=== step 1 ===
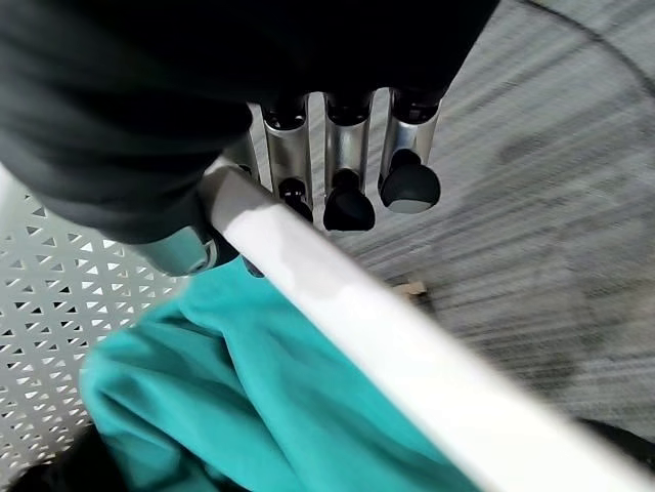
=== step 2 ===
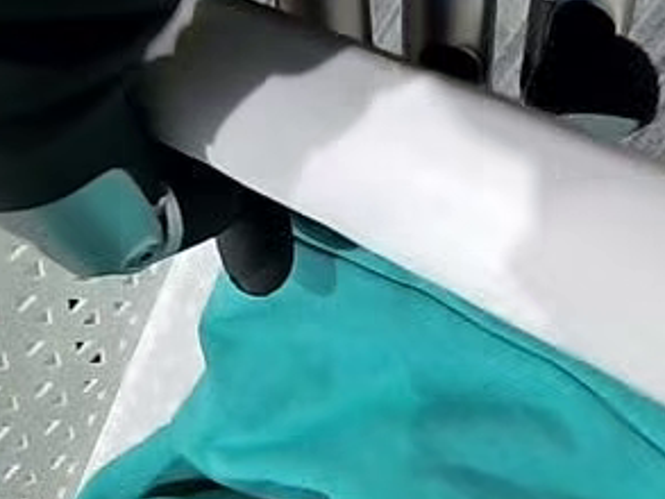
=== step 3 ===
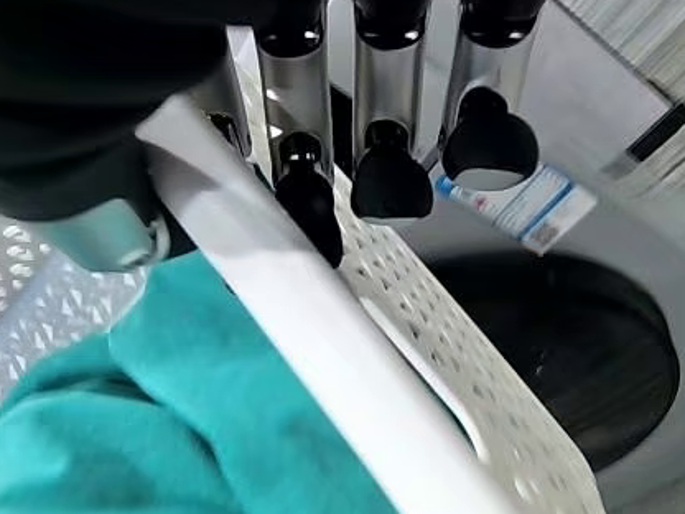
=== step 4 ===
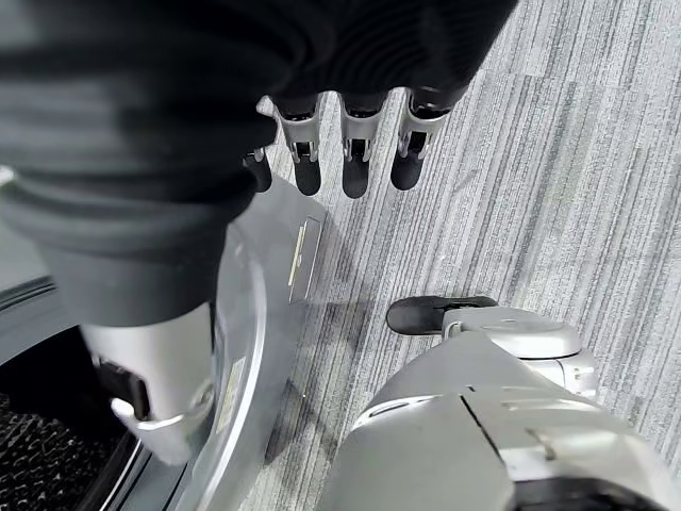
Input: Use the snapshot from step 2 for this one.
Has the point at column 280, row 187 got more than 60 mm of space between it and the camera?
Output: yes
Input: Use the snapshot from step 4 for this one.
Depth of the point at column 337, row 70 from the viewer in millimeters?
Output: 74 mm
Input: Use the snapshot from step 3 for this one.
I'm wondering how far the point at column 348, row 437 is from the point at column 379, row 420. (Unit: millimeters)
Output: 6 mm
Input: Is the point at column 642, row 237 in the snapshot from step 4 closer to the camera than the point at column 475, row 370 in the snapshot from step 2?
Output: no
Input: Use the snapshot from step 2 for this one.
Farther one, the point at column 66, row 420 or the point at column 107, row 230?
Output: the point at column 66, row 420
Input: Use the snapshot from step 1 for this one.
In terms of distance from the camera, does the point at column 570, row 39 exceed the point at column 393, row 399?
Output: yes
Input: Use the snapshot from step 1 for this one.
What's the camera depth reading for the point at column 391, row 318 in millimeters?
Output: 78 mm
